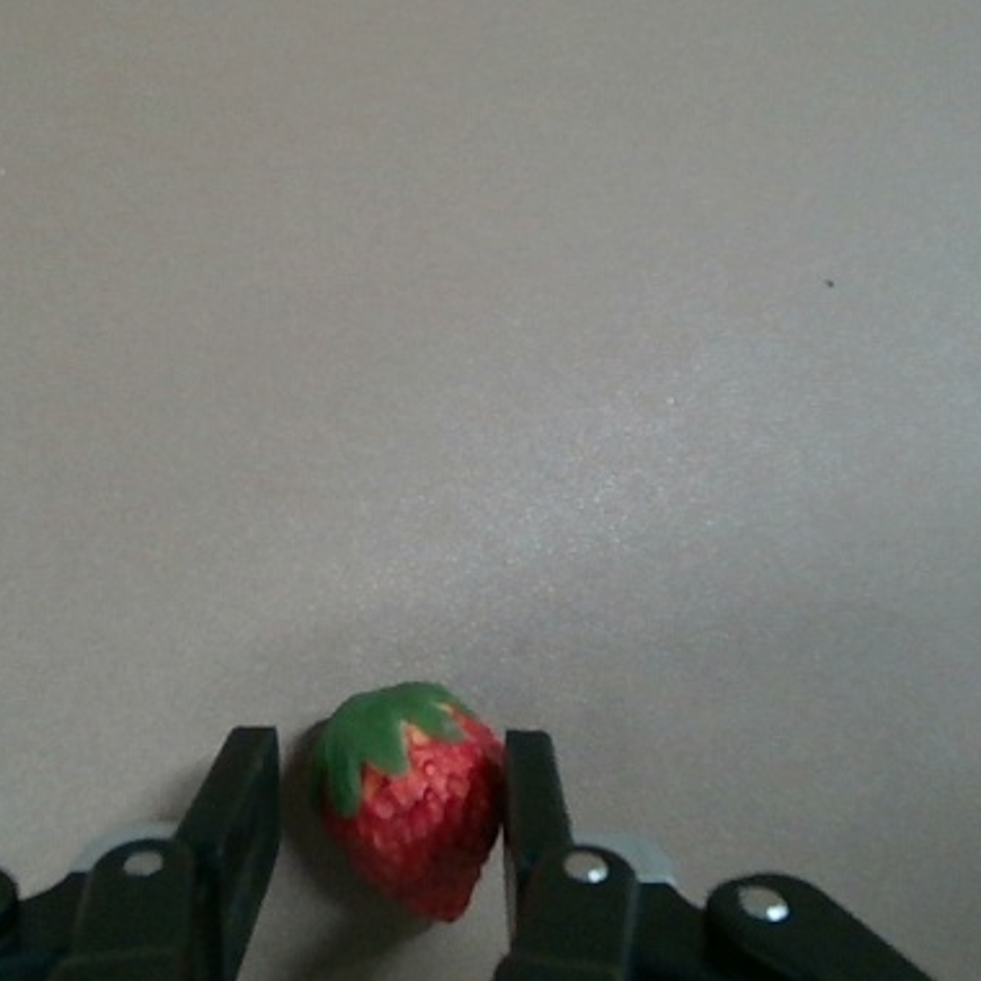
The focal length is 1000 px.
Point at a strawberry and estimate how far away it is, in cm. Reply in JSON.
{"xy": [406, 765], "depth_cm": 14.8}
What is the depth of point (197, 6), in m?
0.214
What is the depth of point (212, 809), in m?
0.133
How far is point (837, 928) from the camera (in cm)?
10.6
